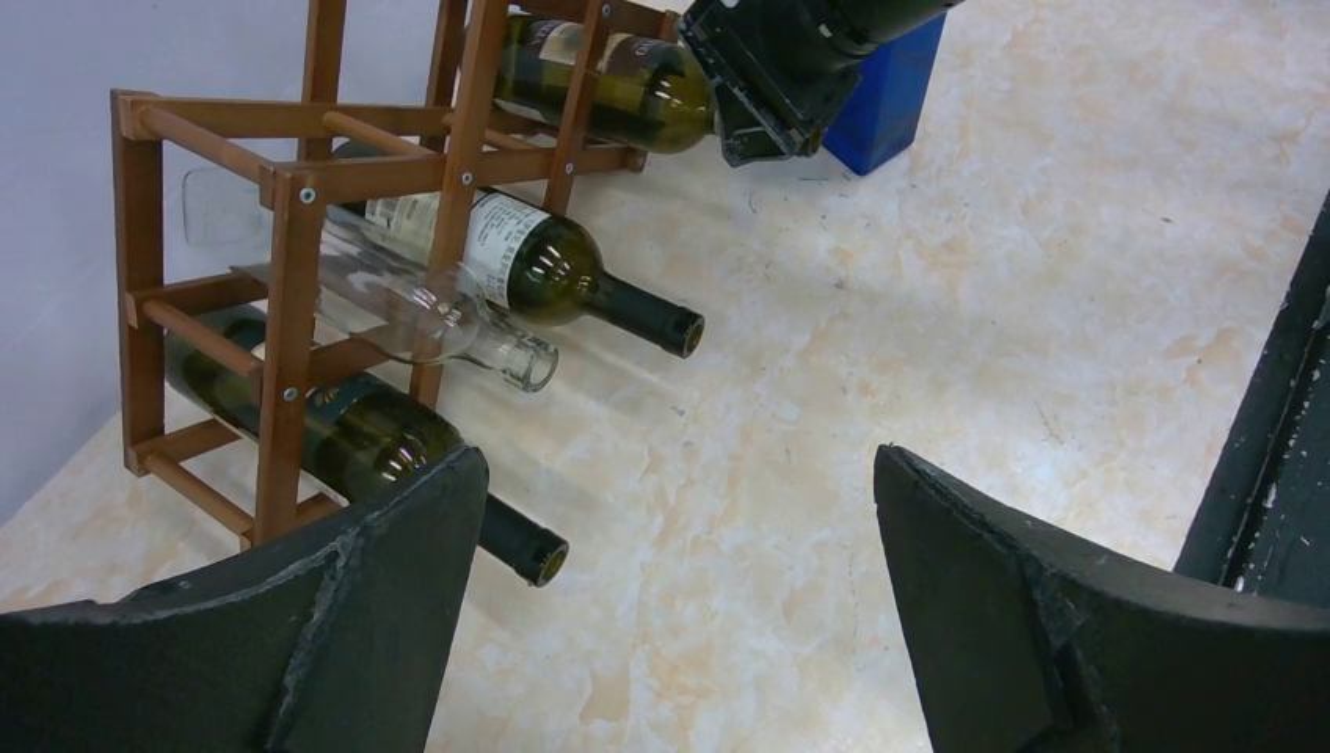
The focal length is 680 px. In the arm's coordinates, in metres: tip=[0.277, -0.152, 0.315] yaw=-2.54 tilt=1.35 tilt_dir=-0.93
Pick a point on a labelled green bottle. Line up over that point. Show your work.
Labelled green bottle: at (653, 105)
Where the gripper would land: (764, 629)
Gap right in the picture ≈ -0.050 m
Gap up in the picture ≈ 0.333 m
Picture right, in the arm's axes = (cos(yaw), sin(yaw)) = (cos(-2.54), sin(-2.54)) = (-0.824, -0.566)
Picture up, in the arm's axes = (-sin(yaw), cos(yaw)) = (0.566, -0.824)
Move = gap right × picture right + gap up × picture up = -0.050 × (-0.824, -0.566) + 0.333 × (0.566, -0.824) = (0.230, -0.246) m
New position = tip + move = (0.277, -0.152) + (0.230, -0.246) = (0.507, -0.398) m
Distance to move = √(0.230² + (-0.246)²) = 0.337 m
Lined up before the move (within 0.02 m)? 0.337 ≥ 0.02, so no
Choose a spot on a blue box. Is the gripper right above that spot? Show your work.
Blue box: at (874, 126)
Where the gripper would land: (764, 629)
Gap right in the picture ≈ 0.107 m
Gap up in the picture ≈ 0.348 m
Picture right, in the arm's axes = (cos(yaw), sin(yaw)) = (cos(-2.54), sin(-2.54)) = (-0.824, -0.566)
Picture up, in the arm's axes = (-sin(yaw), cos(yaw)) = (0.566, -0.824)
Move = gap right × picture right + gap up × picture up = 0.107 × (-0.824, -0.566) + 0.348 × (0.566, -0.824) = (0.109, -0.347) m
New position = tip + move = (0.277, -0.152) + (0.109, -0.347) = (0.386, -0.499) m
Distance to move = √(0.109² + (-0.347)²) = 0.364 m
Lined up (within 0.02 m)? 0.364 ≥ 0.02, so no
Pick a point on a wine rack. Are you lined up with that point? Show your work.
Wine rack: at (450, 165)
Where the gripper would land: (764, 629)
Gap right in the picture ≈ -0.152 m
Gap up in the picture ≈ 0.232 m
Picture right, in the arm's axes = (cos(yaw), sin(yaw)) = (cos(-2.54), sin(-2.54)) = (-0.824, -0.566)
Picture up, in the arm's axes = (-sin(yaw), cos(yaw)) = (0.566, -0.824)
Move = gap right × picture right + gap up × picture up = -0.152 × (-0.824, -0.566) + 0.232 × (0.566, -0.824) = (0.257, -0.105) m
New position = tip + move = (0.277, -0.152) + (0.257, -0.105) = (0.534, -0.257) m
Distance to move = √(0.257² + (-0.105)²) = 0.278 m
Lined up (within 0.02 m)? 0.278 ≥ 0.02, so no
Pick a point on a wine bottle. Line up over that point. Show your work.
Wine bottle: at (375, 435)
Where the gripper would land: (764, 629)
Gap right in the picture ≈ -0.206 m
Gap up in the picture ≈ 0.094 m
Picture right, in the arm's axes = (cos(yaw), sin(yaw)) = (cos(-2.54), sin(-2.54)) = (-0.824, -0.566)
Picture up, in the arm's axes = (-sin(yaw), cos(yaw)) = (0.566, -0.824)
Move = gap right × picture right + gap up × picture up = -0.206 × (-0.824, -0.566) + 0.094 × (0.566, -0.824) = (0.223, 0.039) m
New position = tip + move = (0.277, -0.152) + (0.223, 0.039) = (0.500, -0.113) m
Distance to move = √(0.223² + 0.039²) = 0.226 m
Lined up before the move (within 0.02 m)? 0.226 ≥ 0.02, so no
